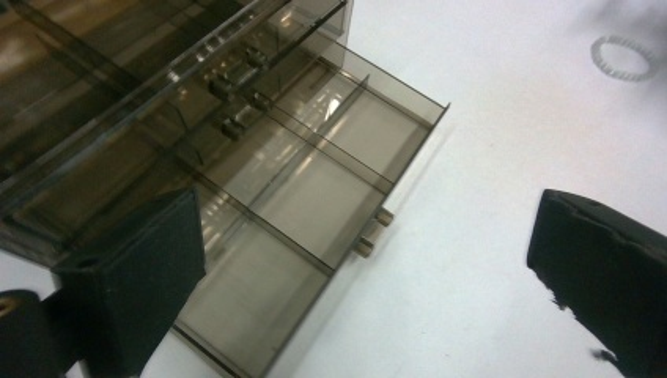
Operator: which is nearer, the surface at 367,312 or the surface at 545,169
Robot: surface at 367,312
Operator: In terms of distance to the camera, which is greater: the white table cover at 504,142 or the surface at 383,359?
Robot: white table cover at 504,142
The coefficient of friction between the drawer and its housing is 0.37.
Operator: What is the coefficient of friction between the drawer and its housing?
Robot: The coefficient of friction between the drawer and its housing is 0.37.
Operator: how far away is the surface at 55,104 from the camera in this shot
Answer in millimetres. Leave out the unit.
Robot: 239
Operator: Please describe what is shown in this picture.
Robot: The picture shows a tinted transparent organiser with an open, divided drawer on a white surface, with dark gripper fingers at the left and right edges and a pale ring-shaped object at the upper right.
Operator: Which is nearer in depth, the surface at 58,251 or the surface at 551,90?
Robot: surface at 58,251
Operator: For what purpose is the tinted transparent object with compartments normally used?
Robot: It is normally used for storing and organising small items.
